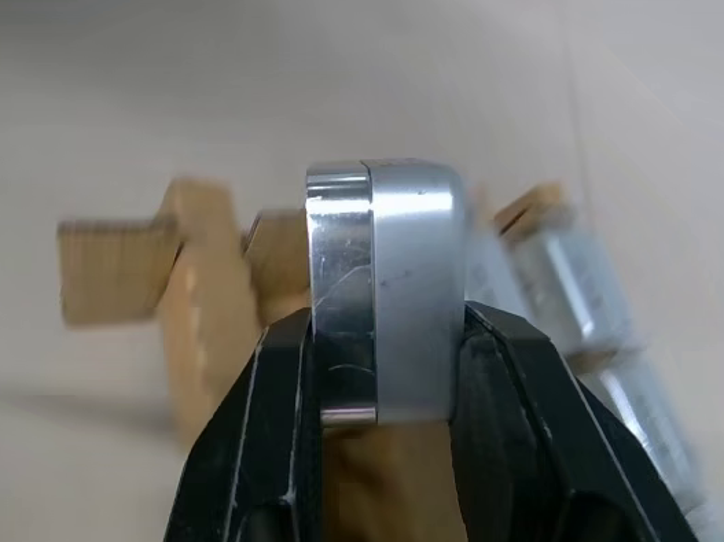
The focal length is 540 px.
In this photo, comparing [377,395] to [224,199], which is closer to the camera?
[377,395]

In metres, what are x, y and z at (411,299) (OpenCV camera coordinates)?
(0.007, 0.004, 0.082)

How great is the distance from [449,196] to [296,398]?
0.04m

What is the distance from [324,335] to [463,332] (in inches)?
0.84

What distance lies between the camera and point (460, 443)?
82mm

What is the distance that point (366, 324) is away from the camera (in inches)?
3.26

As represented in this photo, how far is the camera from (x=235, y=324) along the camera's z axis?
0.388 feet

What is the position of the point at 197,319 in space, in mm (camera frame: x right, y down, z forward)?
(-35, 10, 114)

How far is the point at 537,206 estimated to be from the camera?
17.8cm

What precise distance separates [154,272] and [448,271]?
0.07 metres

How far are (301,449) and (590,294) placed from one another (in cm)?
13.0

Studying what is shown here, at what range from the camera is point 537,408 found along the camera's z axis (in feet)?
0.21

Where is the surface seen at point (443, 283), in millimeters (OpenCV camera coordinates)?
(12, 2, 83)

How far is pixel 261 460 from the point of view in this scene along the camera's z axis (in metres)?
0.06

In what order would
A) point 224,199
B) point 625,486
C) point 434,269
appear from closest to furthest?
point 625,486 < point 434,269 < point 224,199

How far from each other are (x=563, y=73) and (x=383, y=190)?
0.969 feet

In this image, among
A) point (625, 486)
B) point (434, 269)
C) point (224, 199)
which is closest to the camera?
point (625, 486)

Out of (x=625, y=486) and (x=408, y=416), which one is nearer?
(x=625, y=486)

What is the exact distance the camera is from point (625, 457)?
0.06 m

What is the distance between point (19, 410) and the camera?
131 millimetres

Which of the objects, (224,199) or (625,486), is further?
(224,199)

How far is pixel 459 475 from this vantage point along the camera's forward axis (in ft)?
0.27

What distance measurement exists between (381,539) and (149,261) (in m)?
0.08
